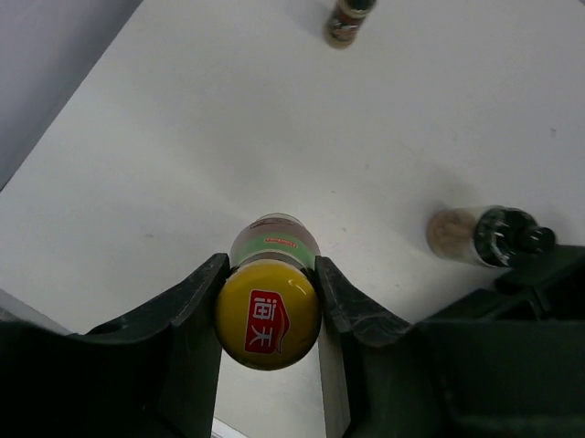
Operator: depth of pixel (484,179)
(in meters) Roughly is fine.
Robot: about 0.47 meters
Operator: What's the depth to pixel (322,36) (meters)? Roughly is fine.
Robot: about 0.45 meters
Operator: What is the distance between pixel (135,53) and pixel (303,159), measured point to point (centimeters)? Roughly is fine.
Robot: about 23 centimeters
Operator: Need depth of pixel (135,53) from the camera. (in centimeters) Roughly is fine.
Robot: about 41 centimeters
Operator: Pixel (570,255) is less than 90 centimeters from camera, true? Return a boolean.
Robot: true
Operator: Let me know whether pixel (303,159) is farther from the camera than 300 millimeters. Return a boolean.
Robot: true
